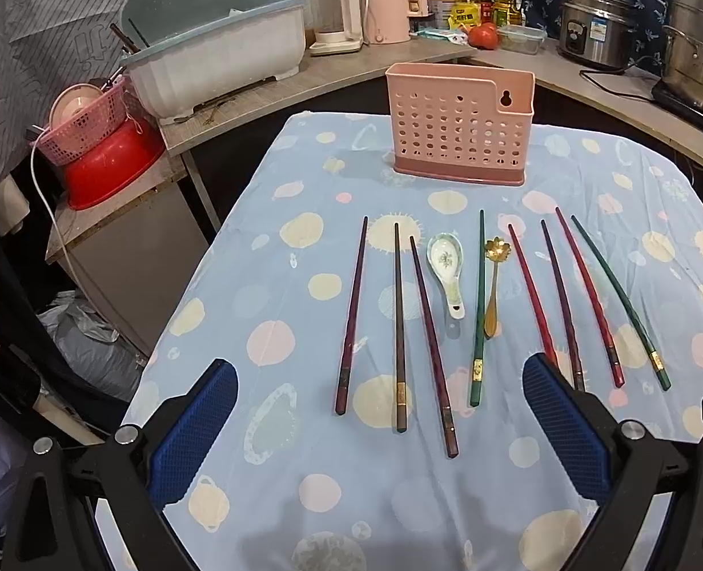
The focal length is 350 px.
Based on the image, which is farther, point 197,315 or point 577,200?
point 577,200

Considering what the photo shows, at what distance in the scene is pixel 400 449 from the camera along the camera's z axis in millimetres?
241

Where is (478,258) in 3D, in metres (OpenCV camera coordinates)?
(0.134, -0.027, 0.353)

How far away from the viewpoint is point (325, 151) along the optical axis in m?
0.532

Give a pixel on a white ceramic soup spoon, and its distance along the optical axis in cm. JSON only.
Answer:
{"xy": [447, 273], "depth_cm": 34.3}

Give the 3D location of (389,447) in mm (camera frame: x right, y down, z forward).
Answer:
(27, 122, 244)

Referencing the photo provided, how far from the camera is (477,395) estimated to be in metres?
0.258

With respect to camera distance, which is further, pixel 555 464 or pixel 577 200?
pixel 577 200

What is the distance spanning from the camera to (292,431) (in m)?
0.260

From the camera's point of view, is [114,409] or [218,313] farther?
[114,409]

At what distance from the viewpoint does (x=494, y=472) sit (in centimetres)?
21.6

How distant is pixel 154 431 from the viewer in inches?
2.88

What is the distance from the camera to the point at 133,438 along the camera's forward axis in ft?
0.223

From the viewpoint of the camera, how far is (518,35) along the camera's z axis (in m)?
0.760

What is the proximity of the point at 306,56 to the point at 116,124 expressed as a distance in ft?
1.770

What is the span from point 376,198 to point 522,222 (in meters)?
0.187

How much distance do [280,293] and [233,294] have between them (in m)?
0.052

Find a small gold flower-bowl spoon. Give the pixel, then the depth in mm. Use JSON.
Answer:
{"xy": [493, 288], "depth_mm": 327}

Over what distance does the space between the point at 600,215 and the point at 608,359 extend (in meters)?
0.212
